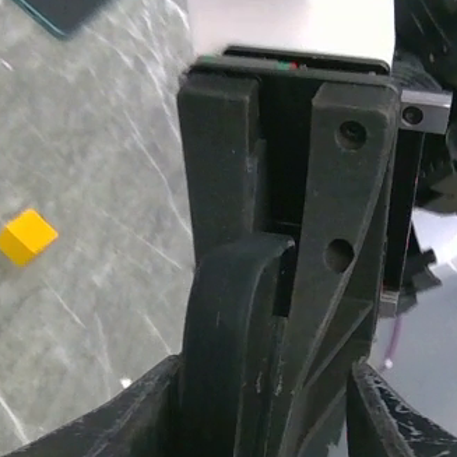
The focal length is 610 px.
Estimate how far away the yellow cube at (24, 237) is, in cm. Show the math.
True size ~ 3.3 cm
Endpoints: (7, 255), (43, 220)
Apparent size = sqrt((43 - 7)**2 + (255 - 220)**2) = 50 px
Depth = focal length * true size / apparent size = 610 * 3.3 / 50 = 40.3 cm
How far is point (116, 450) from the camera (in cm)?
8.9
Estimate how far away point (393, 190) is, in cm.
19.4
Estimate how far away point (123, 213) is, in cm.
48.5
